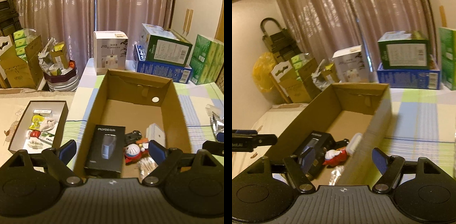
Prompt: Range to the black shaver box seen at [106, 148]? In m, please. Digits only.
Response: 0.295

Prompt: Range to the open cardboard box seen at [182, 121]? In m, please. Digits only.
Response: 0.283

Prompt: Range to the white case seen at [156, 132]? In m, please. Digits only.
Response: 0.342

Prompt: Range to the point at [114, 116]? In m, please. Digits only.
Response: 0.439

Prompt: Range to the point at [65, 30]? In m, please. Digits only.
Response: 1.278

